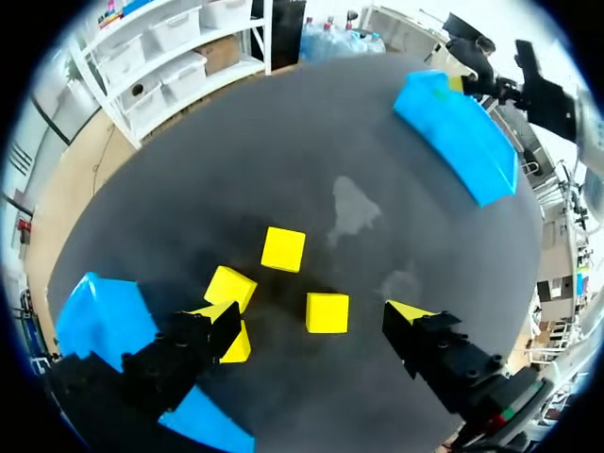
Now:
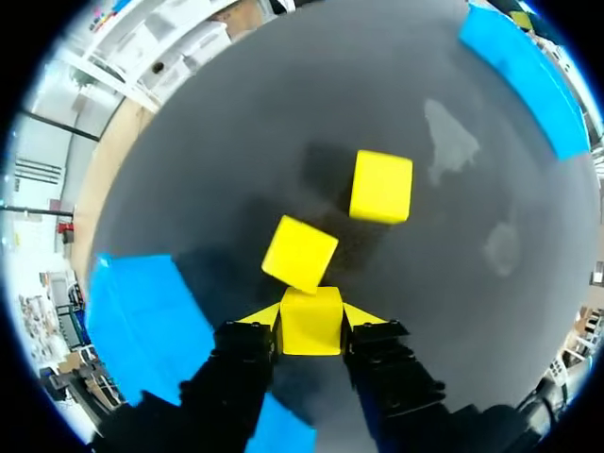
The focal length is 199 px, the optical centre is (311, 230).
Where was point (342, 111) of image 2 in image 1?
[269, 188]
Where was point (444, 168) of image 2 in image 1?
[342, 232]
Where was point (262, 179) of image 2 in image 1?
[208, 235]
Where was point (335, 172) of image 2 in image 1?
[258, 235]
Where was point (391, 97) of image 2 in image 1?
[309, 176]
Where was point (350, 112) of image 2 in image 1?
[275, 189]
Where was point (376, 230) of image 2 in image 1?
[283, 278]
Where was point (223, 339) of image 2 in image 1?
on the gripper
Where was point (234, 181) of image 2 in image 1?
[188, 233]
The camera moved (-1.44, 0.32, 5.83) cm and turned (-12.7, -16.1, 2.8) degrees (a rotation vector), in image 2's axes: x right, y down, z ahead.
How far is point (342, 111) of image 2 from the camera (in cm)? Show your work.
In image 1: (269, 188)
Lens distortion: too large to triangulate
Depth by eye ~ 12.6 cm
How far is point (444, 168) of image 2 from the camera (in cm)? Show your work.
In image 1: (342, 232)
Lens distortion: too large to triangulate
Depth by eye ~ 11.5 cm
